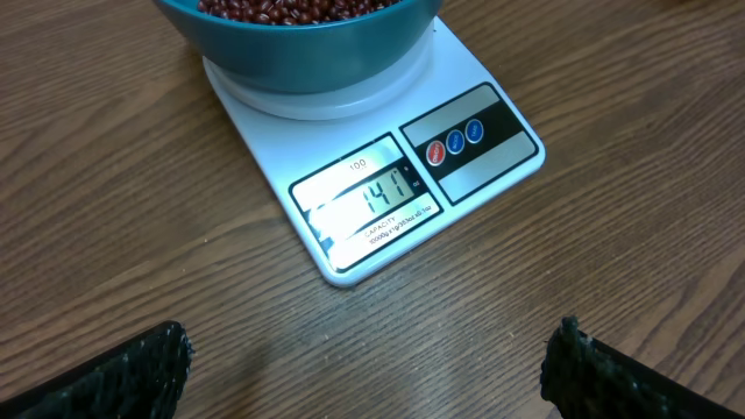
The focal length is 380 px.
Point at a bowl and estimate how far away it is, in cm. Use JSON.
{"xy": [309, 58], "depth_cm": 15.9}
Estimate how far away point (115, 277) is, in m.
0.204
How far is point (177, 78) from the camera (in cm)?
25.5
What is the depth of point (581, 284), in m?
0.212
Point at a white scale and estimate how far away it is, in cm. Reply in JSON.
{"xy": [389, 153], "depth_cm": 21.5}
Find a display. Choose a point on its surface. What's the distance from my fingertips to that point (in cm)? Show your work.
Where the fingertips would meet: at (370, 344), depth ≈ 9.5 cm
Display: at (340, 217), depth ≈ 20.3 cm
Ahead = object depth - fingertip depth = 20.3 - 9.5 = 10.8 cm
Right of the fingertips ≈ -1.7 cm
Down from the fingertips ≈ -3.0 cm
Total distance = √(ahead² + right² + down²) = √(10.8² + (-1.7)² + (-3.0)²) = 11.3 cm
